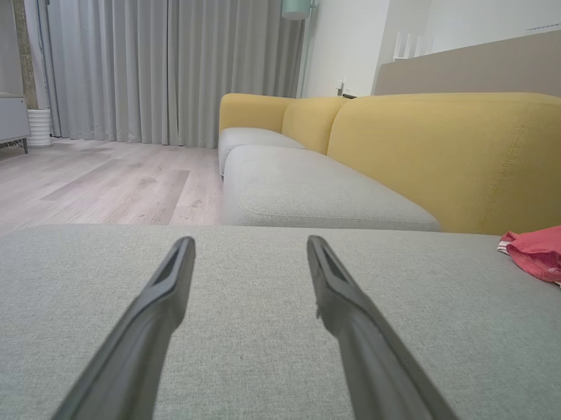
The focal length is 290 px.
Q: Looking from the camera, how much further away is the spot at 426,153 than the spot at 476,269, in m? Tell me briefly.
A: By about 0.53m.
